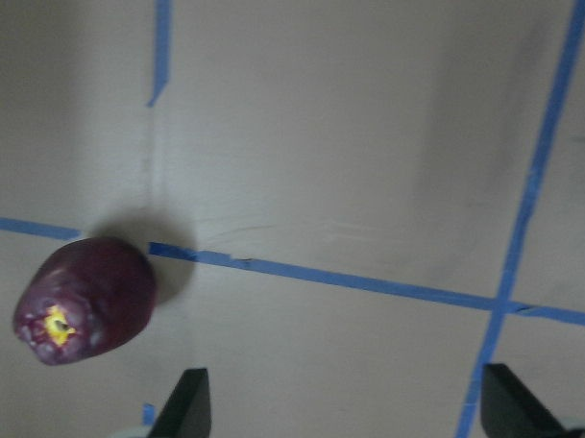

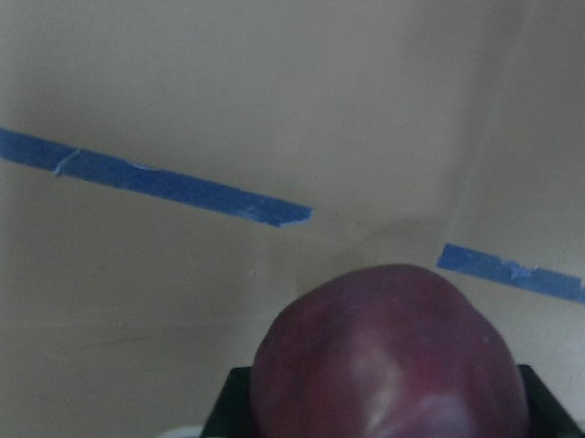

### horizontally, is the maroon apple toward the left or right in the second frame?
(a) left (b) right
b

